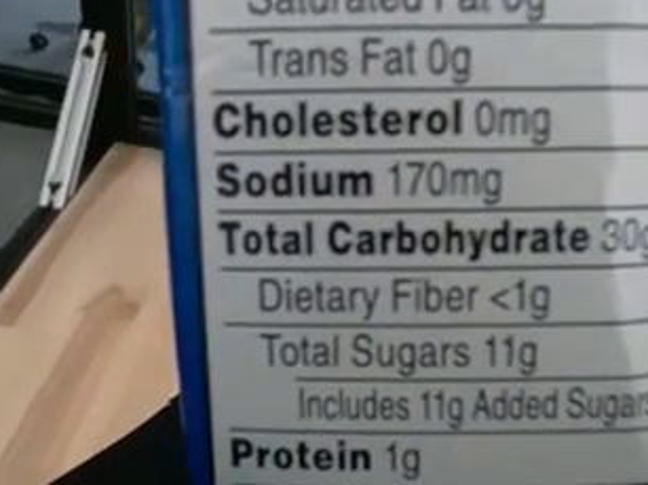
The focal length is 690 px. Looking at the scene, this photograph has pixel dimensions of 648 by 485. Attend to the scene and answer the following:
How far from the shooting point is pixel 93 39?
580 mm

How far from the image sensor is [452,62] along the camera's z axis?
46 millimetres

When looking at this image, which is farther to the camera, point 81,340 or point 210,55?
point 81,340

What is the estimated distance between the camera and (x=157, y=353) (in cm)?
45.9

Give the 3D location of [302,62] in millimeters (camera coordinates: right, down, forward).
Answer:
(-1, -12, 46)

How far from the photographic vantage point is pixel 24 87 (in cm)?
67.6

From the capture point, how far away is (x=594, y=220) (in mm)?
48

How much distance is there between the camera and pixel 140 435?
2.68 inches

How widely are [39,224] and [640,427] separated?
55.2 cm

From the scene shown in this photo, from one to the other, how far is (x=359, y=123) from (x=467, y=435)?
0.081 ft

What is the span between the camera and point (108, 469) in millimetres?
63

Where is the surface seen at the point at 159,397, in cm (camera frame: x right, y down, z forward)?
(-10.2, 9.6, 43.2)

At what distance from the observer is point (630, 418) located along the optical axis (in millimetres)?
52

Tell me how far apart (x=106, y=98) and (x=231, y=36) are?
0.609 m

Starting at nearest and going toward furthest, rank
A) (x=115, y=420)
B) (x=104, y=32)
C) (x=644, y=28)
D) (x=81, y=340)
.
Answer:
(x=644, y=28) → (x=115, y=420) → (x=81, y=340) → (x=104, y=32)

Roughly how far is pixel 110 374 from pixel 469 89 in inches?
17.02

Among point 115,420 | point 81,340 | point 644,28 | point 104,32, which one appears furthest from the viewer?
point 104,32

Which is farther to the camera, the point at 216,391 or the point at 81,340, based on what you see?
the point at 81,340

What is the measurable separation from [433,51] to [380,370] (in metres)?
0.023

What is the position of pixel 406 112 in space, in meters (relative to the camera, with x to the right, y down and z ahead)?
(0.006, -0.009, 0.047)

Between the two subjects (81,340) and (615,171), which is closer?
(615,171)

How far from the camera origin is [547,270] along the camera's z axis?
0.050 meters

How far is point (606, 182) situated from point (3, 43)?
2.849m
